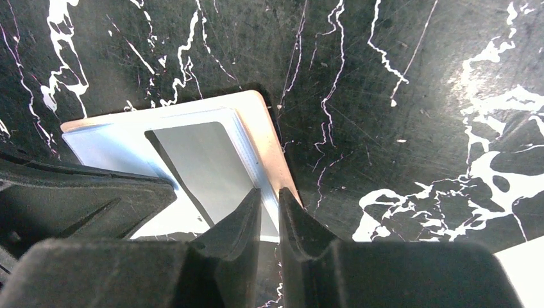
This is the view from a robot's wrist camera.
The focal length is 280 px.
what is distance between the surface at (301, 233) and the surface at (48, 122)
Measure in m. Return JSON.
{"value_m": 0.214}

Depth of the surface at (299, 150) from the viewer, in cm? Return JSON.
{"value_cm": 13.8}

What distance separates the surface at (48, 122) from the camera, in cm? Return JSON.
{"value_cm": 20.1}

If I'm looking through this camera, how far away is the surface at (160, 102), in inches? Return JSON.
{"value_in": 5.9}

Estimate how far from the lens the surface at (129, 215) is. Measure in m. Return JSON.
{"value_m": 0.166}

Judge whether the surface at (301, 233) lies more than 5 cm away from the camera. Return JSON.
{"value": true}

